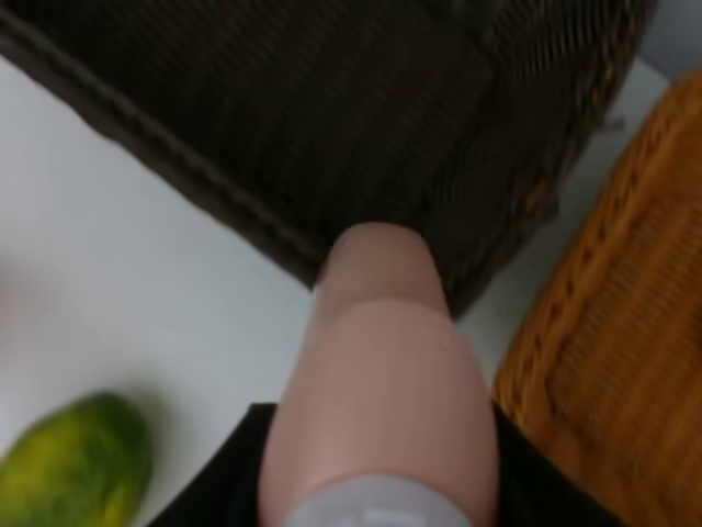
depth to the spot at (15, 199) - 0.319 meters
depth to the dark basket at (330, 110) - 0.314 meters
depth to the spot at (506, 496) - 0.090 meters
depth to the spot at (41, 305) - 0.322 meters
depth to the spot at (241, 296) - 0.328 meters
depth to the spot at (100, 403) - 0.270 meters
